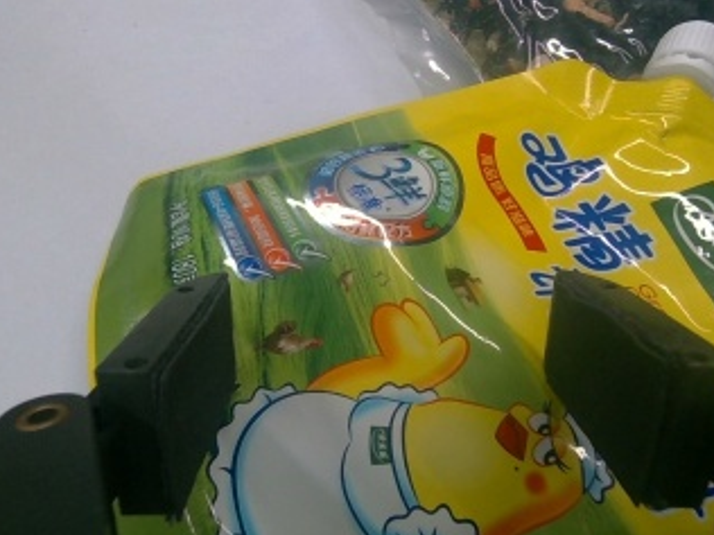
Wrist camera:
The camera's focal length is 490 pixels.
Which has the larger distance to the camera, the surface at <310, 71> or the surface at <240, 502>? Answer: The surface at <310, 71>.
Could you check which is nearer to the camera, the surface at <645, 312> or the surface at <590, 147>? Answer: The surface at <645, 312>.
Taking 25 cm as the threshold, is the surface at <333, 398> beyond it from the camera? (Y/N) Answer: N.
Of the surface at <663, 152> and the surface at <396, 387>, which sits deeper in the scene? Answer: The surface at <663, 152>.
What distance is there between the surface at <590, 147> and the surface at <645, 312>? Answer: Roughly 8.5 cm.
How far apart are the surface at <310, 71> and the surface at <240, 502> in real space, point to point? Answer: Roughly 16.3 cm.
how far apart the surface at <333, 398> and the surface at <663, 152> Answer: Roughly 11.9 cm.
